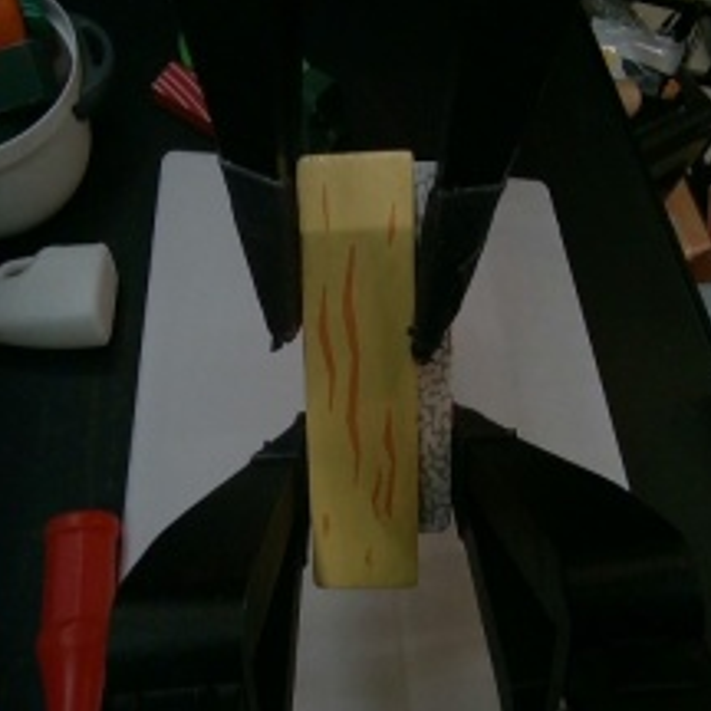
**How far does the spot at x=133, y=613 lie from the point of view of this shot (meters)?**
0.072 m

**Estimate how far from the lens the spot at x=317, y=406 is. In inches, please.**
4.5 in

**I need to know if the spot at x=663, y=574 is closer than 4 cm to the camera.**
nope

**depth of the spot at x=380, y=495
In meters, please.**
0.116 m

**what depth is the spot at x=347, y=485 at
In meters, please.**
0.116 m

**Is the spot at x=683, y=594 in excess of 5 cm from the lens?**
yep

